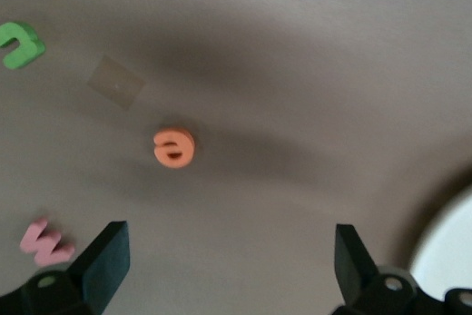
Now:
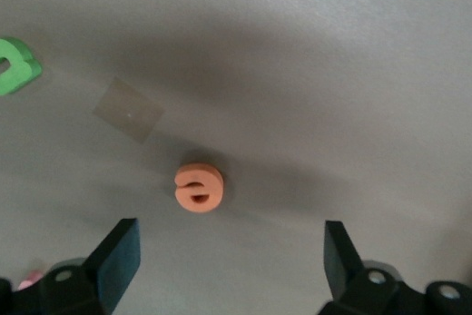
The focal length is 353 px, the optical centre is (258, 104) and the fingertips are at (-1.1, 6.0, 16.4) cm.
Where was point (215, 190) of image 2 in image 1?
[187, 149]
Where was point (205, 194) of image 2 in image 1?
[178, 153]
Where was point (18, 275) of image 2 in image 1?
[27, 220]
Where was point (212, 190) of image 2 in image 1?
[185, 149]
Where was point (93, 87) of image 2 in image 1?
[87, 63]
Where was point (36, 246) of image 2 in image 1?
[40, 196]
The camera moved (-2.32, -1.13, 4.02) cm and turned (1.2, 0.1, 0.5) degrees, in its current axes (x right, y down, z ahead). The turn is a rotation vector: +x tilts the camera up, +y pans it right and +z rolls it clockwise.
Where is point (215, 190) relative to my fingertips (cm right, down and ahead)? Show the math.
In image 1: (187, 149)
Lens distortion: small
With the camera's turn undone = (187, 149) rotated by (-1.2, -0.1, -0.5) degrees = (187, 157)
Disparity in y = 157 - 190 = -33 px
Pixels from centre = 157 - 104 = 53 px
Depth = (focal length * move down - pixels from centre * move ahead) / disparity = (353 * (-1.13) - 53 * 4.02) / (-33) = (-398.89 - 213.06) / (-33) = -611.95 / (-33) = 18.5 cm
Right of the camera = (x - centre x) * depth / focal length = (215 - 258) * 18.5 / 353 = -2.3 cm
Down from the camera = (y - centre y) * depth / focal length = (190 - 104) * 18.5 / 353 = 4.5 cm
From the fingertips = (right, down, depth) - fingertips = (-2.3, 4.5, 18.5) - (-1.1, 6.0, 16.4) = (-1.2, -1.5, 2.1) cm
Between the fingers? no
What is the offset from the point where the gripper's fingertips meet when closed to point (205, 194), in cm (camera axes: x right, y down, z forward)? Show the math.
In image 1: (178, 153)
Lens distortion: small
With the camera's turn undone = (178, 153) rotated by (-1.2, -0.1, -0.5) degrees = (178, 161)
Disparity in y = 161 - 194 = -33 px
Pixels from centre = 161 - 104 = 57 px
Depth = (focal length * move down - pixels from centre * move ahead) / disparity = (353 * (-1.13) - 57 * 4.02) / (-33) = (-398.89 - 229.14) / (-33) = -628.03 / (-33) = 19.0 cm
Right of the camera = (x - centre x) * depth / focal length = (205 - 258) * 19.0 / 353 = -2.9 cm
Down from the camera = (y - centre y) * depth / focal length = (194 - 104) * 19.0 / 353 = 4.8 cm
From the fingertips = (right, down, depth) - fingertips = (-2.9, 4.8, 19.0) - (-1.1, 6.0, 16.4) = (-1.8, -1.2, 2.6) cm
Between the fingers? no
